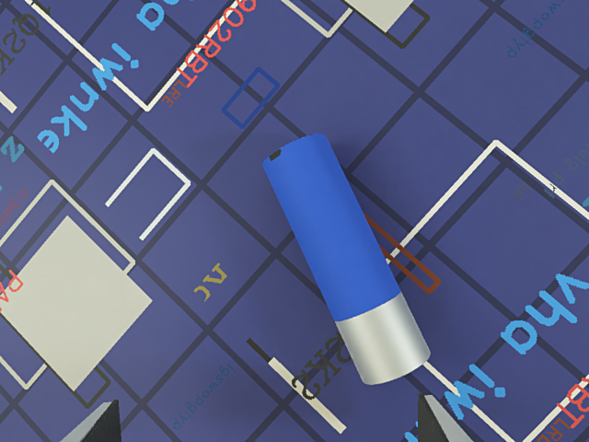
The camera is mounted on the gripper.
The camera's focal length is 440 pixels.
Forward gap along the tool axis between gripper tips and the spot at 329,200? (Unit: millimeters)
7 millimeters
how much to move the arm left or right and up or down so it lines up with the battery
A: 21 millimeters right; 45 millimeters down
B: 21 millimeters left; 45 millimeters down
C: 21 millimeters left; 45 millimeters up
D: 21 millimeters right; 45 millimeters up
D
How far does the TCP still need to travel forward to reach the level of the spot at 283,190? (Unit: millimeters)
11 millimeters
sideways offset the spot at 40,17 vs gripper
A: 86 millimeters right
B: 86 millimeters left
B
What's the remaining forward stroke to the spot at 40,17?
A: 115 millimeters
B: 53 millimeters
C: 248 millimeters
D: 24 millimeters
B
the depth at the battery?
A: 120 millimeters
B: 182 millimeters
A
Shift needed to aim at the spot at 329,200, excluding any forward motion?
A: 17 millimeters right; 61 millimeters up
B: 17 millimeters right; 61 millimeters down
A
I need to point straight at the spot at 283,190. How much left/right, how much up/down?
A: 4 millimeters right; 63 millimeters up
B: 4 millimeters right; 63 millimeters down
A
